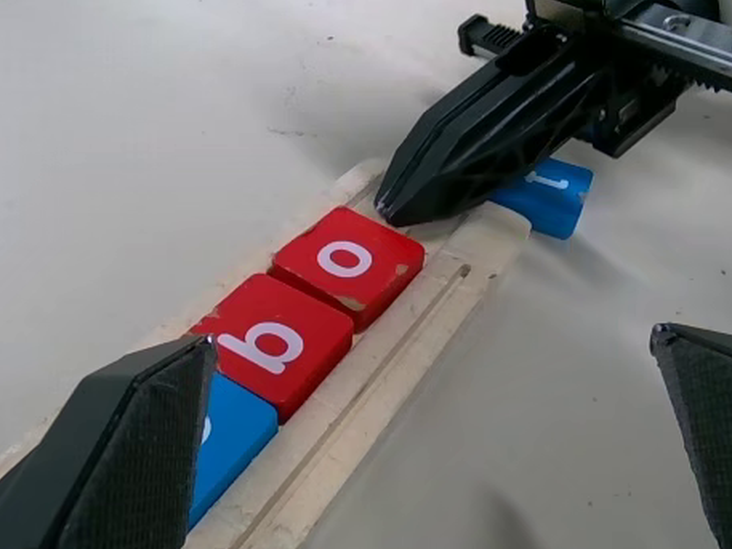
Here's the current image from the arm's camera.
the tray at column 396, row 349 → the blue block at column 551, row 200 length:
7.7 cm
closer: the tray at column 396, row 349 or the blue block at column 551, row 200:
the tray
camera-to-point at column 386, row 378 distance:
15.3 cm
the point at column 487, row 319 camera range:
17.3 cm
the point at column 667, row 12 distance to camera:
16.8 cm
